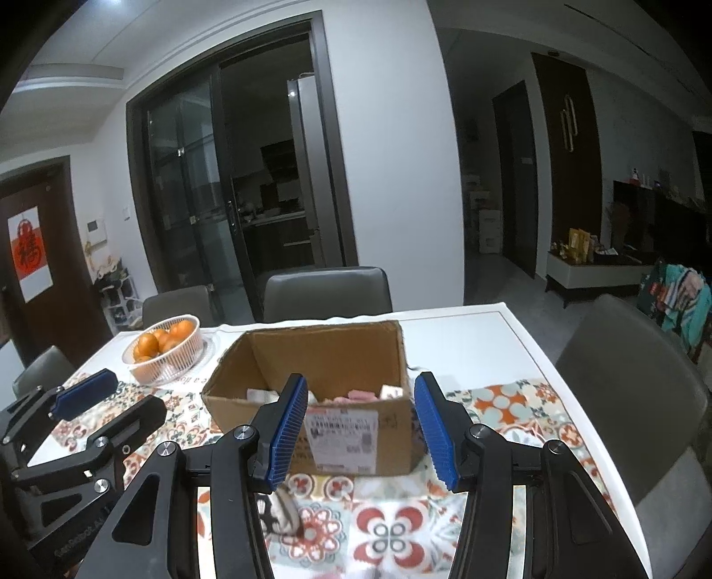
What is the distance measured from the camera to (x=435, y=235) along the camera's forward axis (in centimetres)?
137.9

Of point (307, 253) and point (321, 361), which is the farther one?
point (307, 253)

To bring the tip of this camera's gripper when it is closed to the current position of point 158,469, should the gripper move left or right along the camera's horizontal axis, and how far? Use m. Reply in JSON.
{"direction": "left", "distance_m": 0.062}

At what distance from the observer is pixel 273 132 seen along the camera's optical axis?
113.07 inches

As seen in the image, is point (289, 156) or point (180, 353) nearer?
point (180, 353)

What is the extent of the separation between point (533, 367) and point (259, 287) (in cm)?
286.4

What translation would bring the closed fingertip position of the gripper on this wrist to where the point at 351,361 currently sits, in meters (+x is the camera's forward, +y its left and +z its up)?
(0.258, 0.013, -0.042)

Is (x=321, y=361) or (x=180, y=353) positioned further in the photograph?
(x=180, y=353)

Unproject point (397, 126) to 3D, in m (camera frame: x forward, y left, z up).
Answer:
(1.142, -0.185, 0.896)

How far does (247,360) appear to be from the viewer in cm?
38.0

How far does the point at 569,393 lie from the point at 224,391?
523mm

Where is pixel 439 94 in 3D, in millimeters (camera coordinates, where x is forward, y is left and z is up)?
(1035, -401, 1072)

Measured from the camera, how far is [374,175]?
127.2cm

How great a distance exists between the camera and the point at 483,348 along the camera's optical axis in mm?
507

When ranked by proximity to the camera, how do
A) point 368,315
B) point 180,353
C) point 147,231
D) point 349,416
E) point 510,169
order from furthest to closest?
1. point 510,169
2. point 147,231
3. point 368,315
4. point 180,353
5. point 349,416

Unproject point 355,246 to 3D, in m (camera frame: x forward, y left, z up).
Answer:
(1.454, 0.024, 0.322)

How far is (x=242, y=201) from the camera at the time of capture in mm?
3480

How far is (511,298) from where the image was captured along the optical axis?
2177 mm

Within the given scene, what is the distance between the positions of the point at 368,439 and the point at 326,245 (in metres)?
1.478

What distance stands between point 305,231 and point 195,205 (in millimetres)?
1850

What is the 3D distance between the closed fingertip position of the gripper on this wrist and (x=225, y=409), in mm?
209

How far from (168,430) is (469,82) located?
3.969 meters

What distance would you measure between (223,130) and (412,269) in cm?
142.8

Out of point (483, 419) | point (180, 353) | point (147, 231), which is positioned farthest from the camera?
point (147, 231)

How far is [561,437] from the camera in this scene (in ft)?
0.922

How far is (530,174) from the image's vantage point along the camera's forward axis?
2145 millimetres

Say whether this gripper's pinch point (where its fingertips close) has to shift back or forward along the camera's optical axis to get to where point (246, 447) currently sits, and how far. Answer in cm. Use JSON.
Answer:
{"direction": "back", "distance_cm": 5.8}
